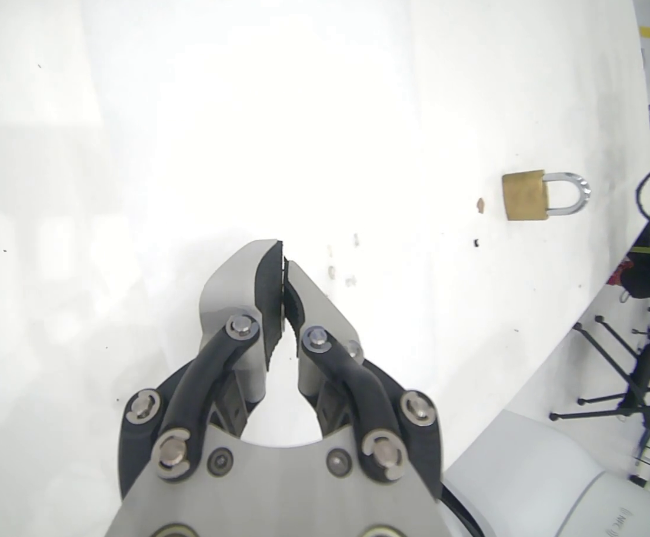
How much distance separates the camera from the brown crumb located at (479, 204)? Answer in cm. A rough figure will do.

roughly 27 centimetres

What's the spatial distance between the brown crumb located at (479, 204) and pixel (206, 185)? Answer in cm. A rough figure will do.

roughly 24 centimetres

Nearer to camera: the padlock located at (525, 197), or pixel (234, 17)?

pixel (234, 17)

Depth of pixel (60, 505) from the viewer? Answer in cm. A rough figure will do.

roughly 12 centimetres

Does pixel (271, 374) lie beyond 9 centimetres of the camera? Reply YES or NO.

YES

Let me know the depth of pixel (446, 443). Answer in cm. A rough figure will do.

roughly 29 centimetres

